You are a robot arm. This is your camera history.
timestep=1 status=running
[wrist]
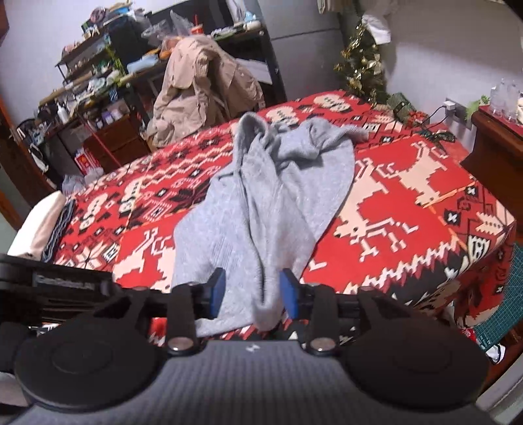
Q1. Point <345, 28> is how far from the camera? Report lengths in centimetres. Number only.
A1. 116.1

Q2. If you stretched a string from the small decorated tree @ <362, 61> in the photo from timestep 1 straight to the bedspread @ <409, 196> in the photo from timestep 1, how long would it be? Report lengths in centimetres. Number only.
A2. 127.0

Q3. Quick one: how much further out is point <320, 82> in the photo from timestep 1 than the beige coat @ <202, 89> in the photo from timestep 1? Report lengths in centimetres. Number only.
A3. 53.0

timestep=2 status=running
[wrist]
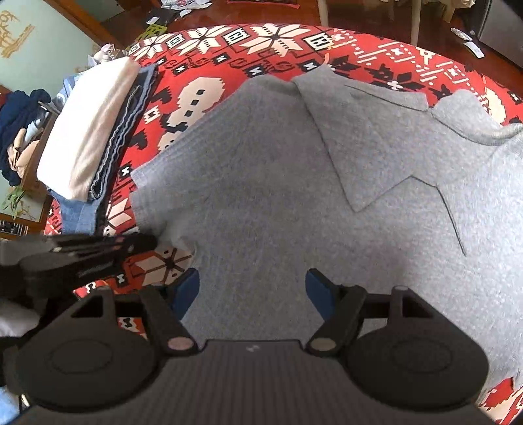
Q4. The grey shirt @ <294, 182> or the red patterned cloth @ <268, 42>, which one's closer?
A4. grey shirt

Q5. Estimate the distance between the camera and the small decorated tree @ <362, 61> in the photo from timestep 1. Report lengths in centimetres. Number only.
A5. 108.9

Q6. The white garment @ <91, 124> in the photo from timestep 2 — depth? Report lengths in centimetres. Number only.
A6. 25.6

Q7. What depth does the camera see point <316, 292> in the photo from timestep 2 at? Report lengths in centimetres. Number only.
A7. 11.3

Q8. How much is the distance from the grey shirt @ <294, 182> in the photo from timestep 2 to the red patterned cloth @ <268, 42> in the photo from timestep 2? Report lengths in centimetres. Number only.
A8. 22.0

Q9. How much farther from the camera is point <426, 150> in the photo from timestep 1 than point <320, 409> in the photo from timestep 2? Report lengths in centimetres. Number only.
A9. 27.7

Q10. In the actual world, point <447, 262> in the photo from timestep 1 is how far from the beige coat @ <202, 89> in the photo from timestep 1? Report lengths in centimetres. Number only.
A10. 104.5

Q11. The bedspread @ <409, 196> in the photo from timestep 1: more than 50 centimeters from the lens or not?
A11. Nope

